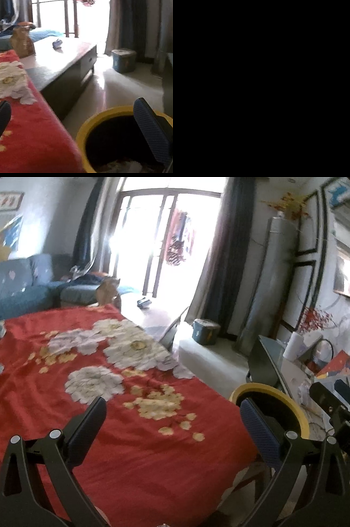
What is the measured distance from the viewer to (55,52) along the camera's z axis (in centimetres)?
121.1

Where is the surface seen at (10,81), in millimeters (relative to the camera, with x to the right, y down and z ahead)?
(-233, -9, 423)

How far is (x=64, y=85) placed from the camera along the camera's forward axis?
946mm

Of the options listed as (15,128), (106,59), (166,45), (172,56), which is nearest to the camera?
(15,128)

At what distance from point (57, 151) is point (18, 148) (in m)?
0.067

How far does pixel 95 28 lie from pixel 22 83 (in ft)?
8.386

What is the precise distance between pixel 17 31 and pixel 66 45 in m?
0.530

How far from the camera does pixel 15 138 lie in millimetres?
240

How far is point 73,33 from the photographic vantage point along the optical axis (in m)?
2.536

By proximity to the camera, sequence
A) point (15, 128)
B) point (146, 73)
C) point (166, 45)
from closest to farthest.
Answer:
point (15, 128)
point (166, 45)
point (146, 73)

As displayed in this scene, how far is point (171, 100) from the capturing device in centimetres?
82.5

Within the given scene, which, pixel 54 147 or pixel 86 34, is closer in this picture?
pixel 54 147

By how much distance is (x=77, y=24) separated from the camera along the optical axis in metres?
2.404

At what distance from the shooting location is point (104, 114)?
0.404m

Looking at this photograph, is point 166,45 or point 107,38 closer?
point 166,45

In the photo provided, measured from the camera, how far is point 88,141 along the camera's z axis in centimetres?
35.1

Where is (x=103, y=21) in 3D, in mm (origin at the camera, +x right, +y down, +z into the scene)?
(342, -1196, 2626)

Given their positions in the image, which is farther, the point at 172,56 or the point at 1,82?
the point at 172,56

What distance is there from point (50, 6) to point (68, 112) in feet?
7.081

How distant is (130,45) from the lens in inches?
75.26

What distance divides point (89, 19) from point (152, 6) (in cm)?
138.4

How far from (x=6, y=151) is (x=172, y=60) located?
1.138 m

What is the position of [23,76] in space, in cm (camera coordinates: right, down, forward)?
(-20.1, -2.9, 45.5)
